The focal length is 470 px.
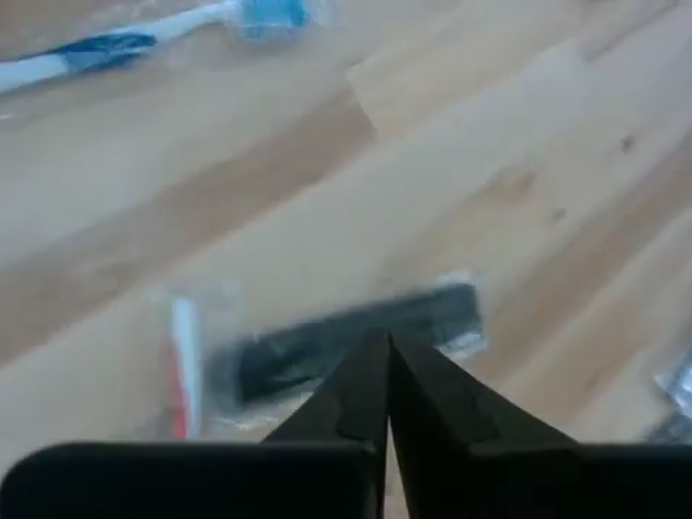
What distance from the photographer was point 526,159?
0.817 feet

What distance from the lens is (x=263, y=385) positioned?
186 mm

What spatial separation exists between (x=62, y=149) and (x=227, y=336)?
9.1 cm

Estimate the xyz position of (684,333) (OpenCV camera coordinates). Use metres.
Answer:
(0.205, 0.045, 0.279)

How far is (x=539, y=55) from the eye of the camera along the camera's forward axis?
26.1cm

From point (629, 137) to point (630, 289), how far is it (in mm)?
92

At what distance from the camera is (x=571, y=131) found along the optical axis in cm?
26.3

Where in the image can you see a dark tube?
(355, 335)

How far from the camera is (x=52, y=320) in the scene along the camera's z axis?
16.3 centimetres

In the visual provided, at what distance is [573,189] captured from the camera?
259 millimetres

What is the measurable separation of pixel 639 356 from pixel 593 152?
0.121m

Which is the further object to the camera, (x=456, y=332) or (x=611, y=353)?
(x=611, y=353)

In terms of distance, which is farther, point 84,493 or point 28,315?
point 28,315

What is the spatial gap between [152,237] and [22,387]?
0.218ft

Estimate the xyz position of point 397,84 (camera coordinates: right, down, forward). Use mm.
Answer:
(25, -84, 225)

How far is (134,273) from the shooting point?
174mm

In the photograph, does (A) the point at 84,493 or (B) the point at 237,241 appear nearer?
(A) the point at 84,493

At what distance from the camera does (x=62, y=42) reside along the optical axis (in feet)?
0.568
